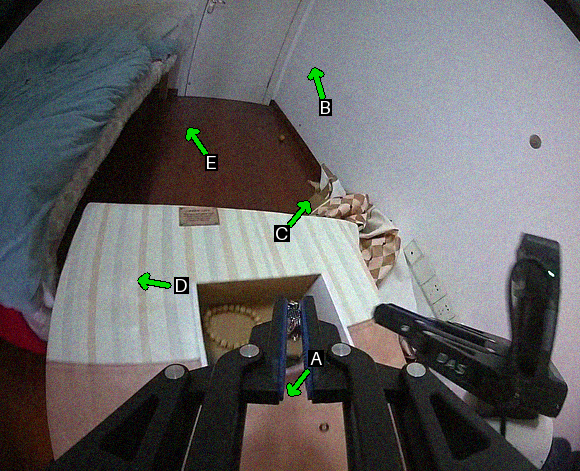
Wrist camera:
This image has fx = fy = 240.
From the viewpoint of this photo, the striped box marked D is 0.31 metres away.
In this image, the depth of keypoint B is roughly 1.50 metres.
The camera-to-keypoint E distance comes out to 1.48 metres.
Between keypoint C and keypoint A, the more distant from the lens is keypoint C.
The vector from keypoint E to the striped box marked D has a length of 1.50 metres.
